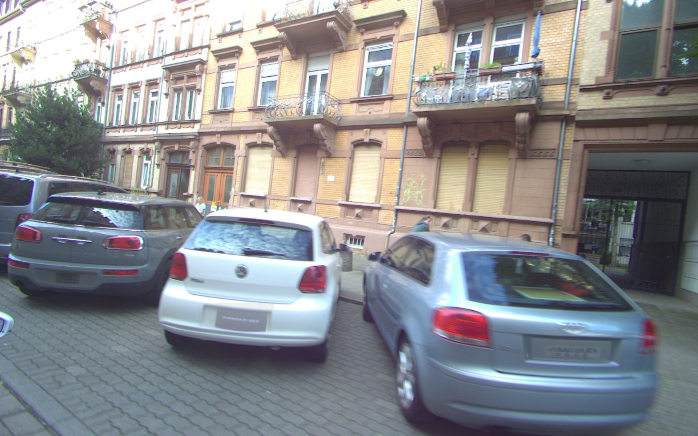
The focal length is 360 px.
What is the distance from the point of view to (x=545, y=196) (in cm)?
988

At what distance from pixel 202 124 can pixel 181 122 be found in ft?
4.86

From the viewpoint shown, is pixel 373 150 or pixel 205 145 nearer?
pixel 373 150

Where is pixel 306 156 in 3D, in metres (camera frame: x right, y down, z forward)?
(-1.80, -2.83, 14.69)

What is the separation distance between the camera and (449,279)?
2614 millimetres

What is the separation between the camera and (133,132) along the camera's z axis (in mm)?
21255

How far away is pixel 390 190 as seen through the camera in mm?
12470

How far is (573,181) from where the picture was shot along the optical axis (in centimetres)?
967

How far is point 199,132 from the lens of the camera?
17.9 meters

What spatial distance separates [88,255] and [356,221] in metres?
9.44

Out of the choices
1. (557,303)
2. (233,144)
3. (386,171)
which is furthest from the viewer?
(233,144)

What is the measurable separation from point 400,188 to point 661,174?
27.3 ft

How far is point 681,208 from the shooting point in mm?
11567

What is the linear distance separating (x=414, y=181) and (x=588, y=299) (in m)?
9.38

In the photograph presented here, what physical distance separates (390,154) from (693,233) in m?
8.99

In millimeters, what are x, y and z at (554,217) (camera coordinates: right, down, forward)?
(5578, -265, 9832)

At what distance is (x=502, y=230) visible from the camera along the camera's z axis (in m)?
10.4

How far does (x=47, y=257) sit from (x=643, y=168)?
1465 centimetres

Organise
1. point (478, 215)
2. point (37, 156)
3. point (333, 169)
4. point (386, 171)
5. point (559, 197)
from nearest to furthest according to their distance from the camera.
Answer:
point (559, 197) → point (478, 215) → point (386, 171) → point (333, 169) → point (37, 156)

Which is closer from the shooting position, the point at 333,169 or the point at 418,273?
the point at 418,273

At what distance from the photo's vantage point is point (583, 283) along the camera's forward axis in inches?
107

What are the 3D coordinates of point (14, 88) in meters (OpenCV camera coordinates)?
(-29.71, -11.86, 31.70)
